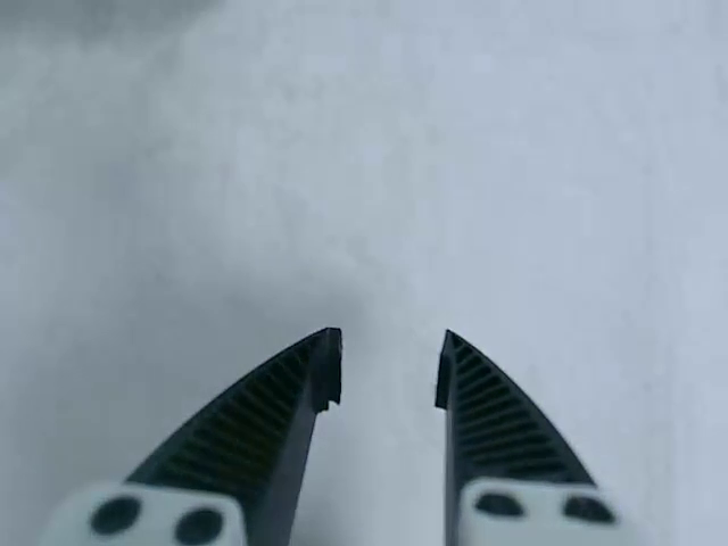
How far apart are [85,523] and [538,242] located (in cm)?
15.0

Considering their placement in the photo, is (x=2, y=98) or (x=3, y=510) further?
(x=2, y=98)

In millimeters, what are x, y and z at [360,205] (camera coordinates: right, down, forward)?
(-5, -25, 185)

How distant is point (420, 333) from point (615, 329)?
0.064 meters

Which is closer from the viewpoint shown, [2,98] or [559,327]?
[559,327]

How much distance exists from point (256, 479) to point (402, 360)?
94 millimetres

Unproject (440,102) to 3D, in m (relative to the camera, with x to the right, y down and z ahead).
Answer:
(0.024, -0.062, 0.188)

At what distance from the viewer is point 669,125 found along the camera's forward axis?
0.588 ft

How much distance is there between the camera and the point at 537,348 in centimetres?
17.1

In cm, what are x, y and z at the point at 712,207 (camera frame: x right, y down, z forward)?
(11.4, -2.2, 17.3)

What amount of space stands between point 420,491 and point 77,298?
0.139 m

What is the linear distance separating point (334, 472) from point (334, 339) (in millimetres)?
68

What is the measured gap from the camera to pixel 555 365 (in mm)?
170

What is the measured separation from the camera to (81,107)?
20.0 centimetres

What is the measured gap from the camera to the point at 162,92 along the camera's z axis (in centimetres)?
19.8

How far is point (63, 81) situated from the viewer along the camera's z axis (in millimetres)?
203

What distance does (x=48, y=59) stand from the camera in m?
0.205

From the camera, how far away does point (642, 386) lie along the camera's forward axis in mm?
166

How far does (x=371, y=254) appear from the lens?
0.596 ft

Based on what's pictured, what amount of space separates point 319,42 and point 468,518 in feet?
0.581
